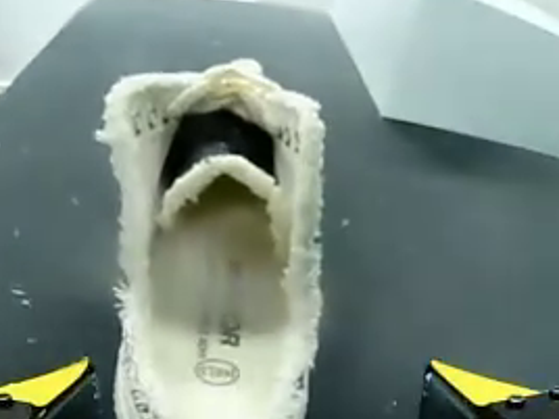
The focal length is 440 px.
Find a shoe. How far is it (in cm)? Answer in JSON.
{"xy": [172, 124], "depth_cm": 20.4}
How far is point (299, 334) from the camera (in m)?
0.153
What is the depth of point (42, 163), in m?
0.280
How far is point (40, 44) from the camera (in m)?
1.523
